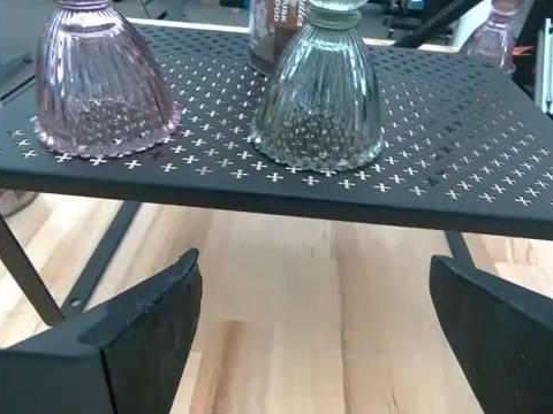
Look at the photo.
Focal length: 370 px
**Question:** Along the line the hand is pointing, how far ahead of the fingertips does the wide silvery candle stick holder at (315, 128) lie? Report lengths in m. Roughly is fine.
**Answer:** Roughly 0.07 meters

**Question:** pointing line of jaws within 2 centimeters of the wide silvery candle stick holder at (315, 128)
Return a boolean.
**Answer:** False

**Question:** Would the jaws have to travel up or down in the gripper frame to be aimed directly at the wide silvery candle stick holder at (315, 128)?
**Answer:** Up

